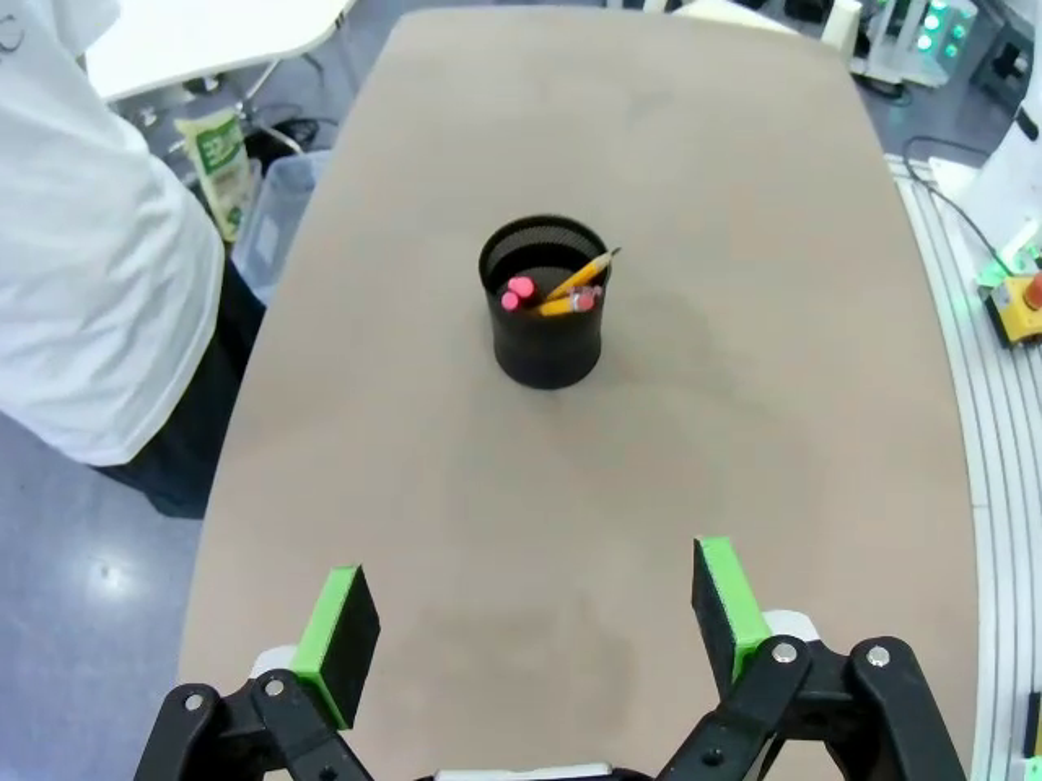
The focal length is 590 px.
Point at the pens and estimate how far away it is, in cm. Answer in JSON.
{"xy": [562, 292], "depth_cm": 35.6}
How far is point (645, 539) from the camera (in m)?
0.386
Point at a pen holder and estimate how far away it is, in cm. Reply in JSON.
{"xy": [544, 332], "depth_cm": 36.2}
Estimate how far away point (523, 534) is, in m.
0.393
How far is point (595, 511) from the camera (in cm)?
39.7
